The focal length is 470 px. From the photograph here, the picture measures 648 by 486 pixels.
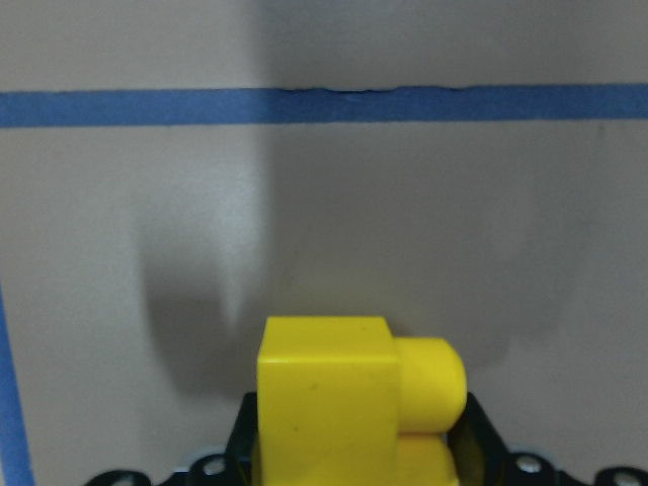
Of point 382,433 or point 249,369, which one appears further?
point 249,369

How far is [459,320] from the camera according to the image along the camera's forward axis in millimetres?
159

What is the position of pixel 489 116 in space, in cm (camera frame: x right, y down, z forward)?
(5.0, -4.0, 14.5)

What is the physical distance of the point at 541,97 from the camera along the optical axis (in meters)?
0.144

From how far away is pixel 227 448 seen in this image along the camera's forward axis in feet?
0.392

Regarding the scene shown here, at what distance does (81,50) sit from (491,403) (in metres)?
0.175

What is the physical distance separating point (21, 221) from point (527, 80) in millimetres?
163

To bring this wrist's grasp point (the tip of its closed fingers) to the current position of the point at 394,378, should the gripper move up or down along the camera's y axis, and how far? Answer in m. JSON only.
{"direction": "up", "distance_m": 0.022}

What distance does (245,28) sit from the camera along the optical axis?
13.8 cm

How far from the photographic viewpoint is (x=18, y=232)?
149 mm

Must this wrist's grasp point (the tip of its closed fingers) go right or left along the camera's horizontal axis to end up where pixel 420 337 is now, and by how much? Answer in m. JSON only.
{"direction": "right", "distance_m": 0.020}

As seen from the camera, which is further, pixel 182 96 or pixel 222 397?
pixel 222 397

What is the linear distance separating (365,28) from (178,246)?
0.289ft

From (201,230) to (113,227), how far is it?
0.028 meters

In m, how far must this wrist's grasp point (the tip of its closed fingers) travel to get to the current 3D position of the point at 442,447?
0.030

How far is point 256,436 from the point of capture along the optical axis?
127 mm

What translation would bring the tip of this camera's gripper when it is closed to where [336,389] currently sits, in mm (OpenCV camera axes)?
(-10, -19, -36)

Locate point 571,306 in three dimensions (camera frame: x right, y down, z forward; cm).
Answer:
(8.3, 2.1, 15.9)

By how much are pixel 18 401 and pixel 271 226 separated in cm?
10.7

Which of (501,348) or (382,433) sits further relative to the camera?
(501,348)

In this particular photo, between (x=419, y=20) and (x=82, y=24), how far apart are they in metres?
0.099

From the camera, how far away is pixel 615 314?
6.29 inches

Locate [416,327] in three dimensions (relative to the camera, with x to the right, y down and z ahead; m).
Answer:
(0.030, 0.028, 0.159)

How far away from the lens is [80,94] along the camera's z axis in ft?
0.462

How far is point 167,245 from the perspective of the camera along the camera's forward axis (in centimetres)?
15.1
